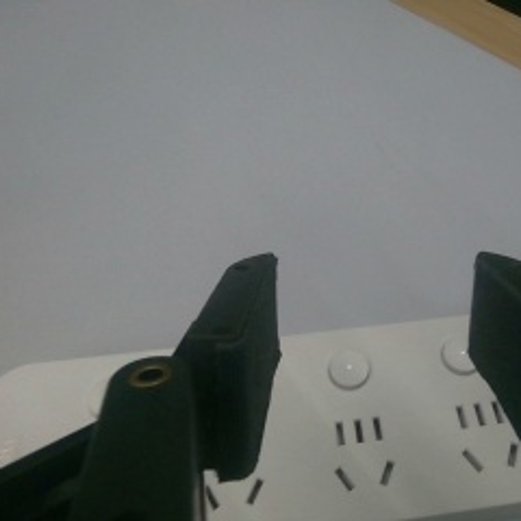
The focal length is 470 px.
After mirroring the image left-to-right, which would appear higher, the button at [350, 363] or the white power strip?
the button
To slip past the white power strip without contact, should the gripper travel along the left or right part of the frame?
left
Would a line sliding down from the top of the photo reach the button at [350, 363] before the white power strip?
yes
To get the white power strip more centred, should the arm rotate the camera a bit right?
yes
